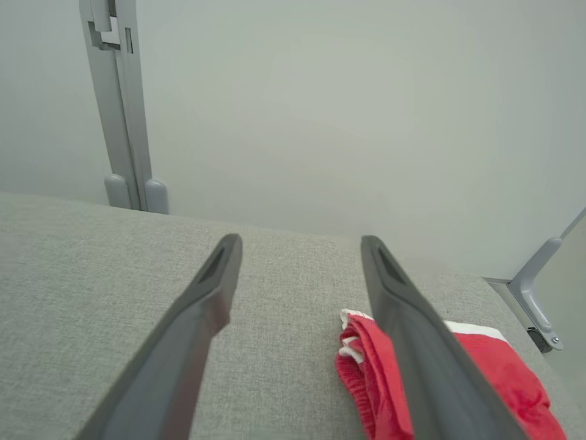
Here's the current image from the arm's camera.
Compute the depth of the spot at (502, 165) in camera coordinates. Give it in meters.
0.610
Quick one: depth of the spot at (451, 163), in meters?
0.602
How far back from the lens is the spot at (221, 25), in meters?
0.447
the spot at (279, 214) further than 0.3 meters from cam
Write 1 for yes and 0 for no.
1
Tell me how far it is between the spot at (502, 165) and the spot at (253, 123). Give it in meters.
0.508
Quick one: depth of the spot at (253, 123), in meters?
0.541
